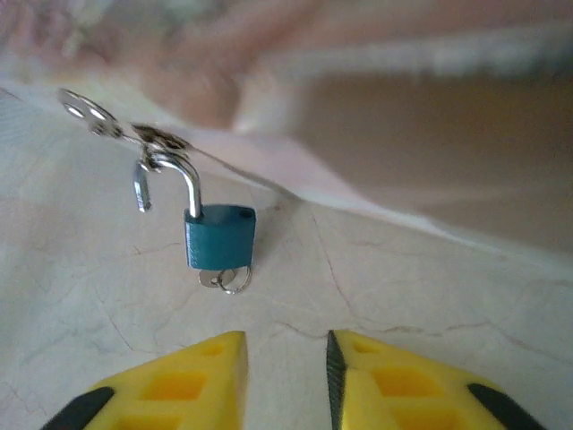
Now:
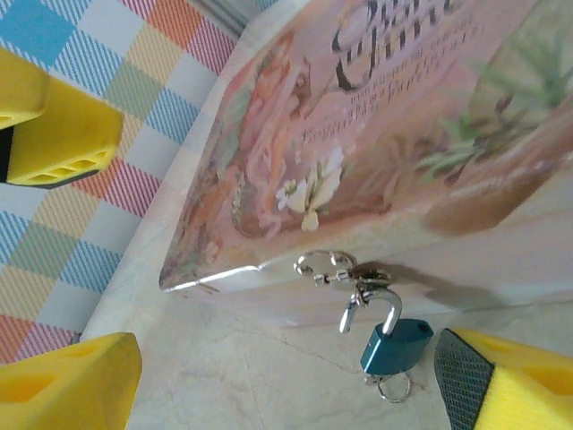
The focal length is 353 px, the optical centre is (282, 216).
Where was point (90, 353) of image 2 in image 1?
on the gripper
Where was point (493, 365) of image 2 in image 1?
on the gripper
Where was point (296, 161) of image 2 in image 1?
out of view
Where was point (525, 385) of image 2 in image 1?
on the gripper
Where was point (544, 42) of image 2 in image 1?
out of view
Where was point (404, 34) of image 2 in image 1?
out of view
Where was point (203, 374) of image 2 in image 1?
[52, 343]
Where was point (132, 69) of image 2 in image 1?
out of view
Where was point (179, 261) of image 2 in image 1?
out of view
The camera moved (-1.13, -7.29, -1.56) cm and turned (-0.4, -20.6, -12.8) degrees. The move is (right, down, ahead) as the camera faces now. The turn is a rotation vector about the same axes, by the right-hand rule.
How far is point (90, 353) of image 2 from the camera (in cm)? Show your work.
Match in image 1: it moves with the camera, so can't triangulate
Depth: about 7.8 cm
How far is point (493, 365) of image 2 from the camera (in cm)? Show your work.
Match in image 1: it moves with the camera, so can't triangulate
Depth: about 7.0 cm
